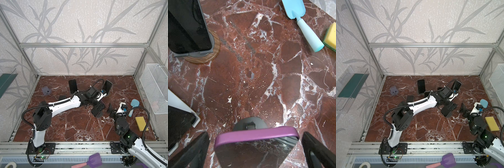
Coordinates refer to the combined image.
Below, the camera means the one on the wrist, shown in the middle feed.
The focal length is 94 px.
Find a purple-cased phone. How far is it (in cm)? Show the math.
Position in the image: (252, 151)
Opposite edges: (215, 153), (295, 145)
Apparent size = √((295 − 215)² + (153 − 145)²) = 80 px
Actual size ≈ 6.8 cm
Depth = focal length × actual size / apparent size = 94 × 6.8 / 80 = 8.0 cm
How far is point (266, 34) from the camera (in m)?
0.267
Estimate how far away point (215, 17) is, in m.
0.252
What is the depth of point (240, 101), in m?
0.217
